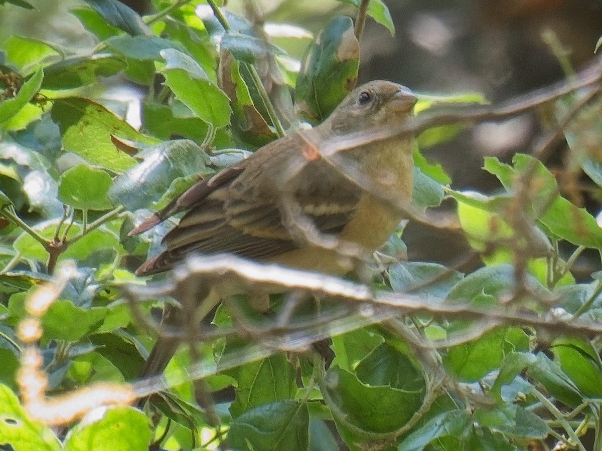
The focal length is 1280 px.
[request] what depth is the small brown bird at column 301, row 189 at
(A) 938 mm
(B) 2030 mm
(C) 200 mm
(D) 434 mm
[reply] D
[request] What's the minimum gripper opening that fits around the plant stem at column 98, row 223? In mm, please.
[reply] 2 mm
[request] How far is the green leaf at column 327, row 70 from where the picture was taken?
(A) 231 mm
(B) 137 mm
(C) 389 mm
[reply] C
[request] For my lab report, what is the width of the small brown bird at column 301, row 189?
(A) 24 mm
(B) 5 mm
(C) 51 mm
(D) 11 mm
[reply] C
[request] What distance separates the green leaf at column 327, row 70 from the small brown bird at column 301, row 189?
(A) 272 mm
(B) 162 mm
(C) 57 mm
(D) 96 mm
[reply] C
